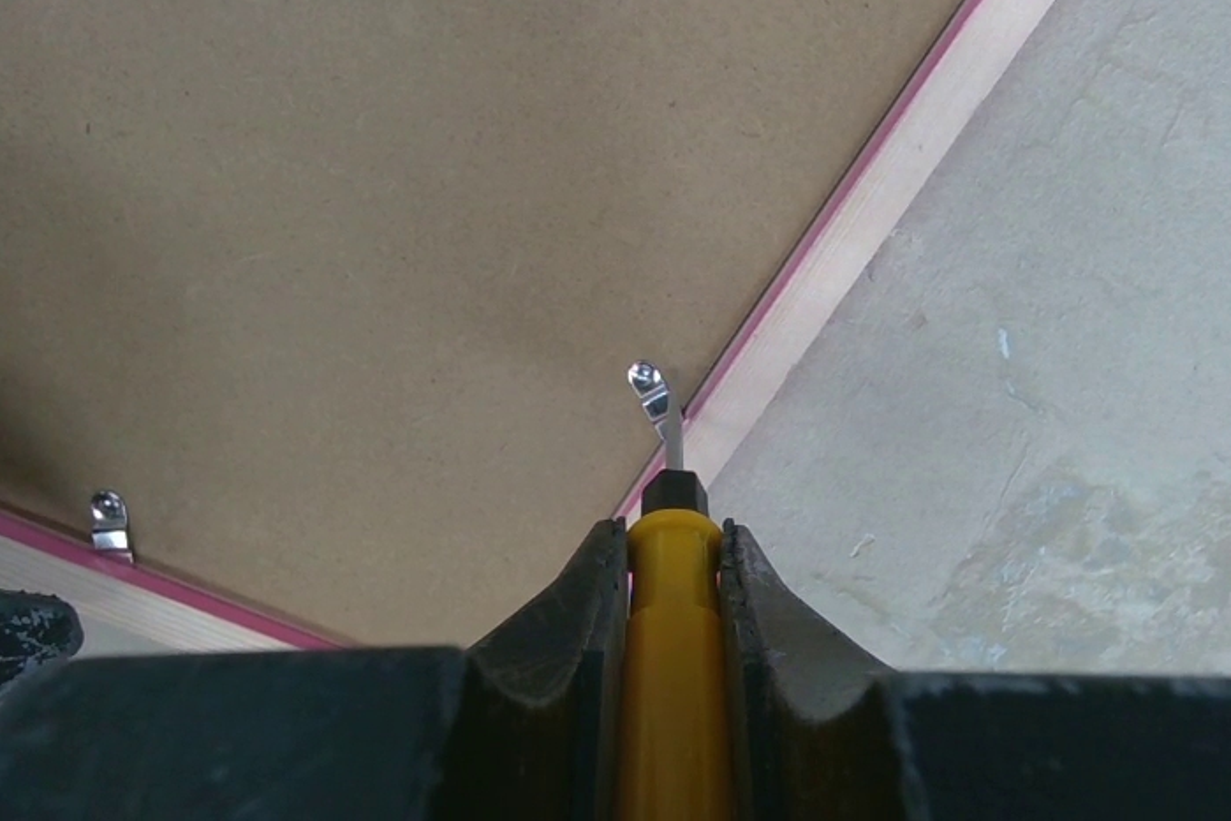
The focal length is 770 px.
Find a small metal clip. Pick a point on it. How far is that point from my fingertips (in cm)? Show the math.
Where the fingertips would meet: at (677, 544), depth ~ 14.8 cm
Small metal clip: at (110, 511), depth ~ 19.1 cm
Ahead = object depth - fingertip depth = 19.1 - 14.8 = 4.3 cm
Right of the fingertips ~ -14.4 cm
Down from the fingertips ~ 0.0 cm
Straight-line distance = sqrt(ahead**2 + right**2 + down**2) = sqrt(4.3**2 + (-14.4)**2 + 0.0**2) = 15.0 cm
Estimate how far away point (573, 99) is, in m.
0.169
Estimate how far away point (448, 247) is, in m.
0.176
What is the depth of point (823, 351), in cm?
20.9
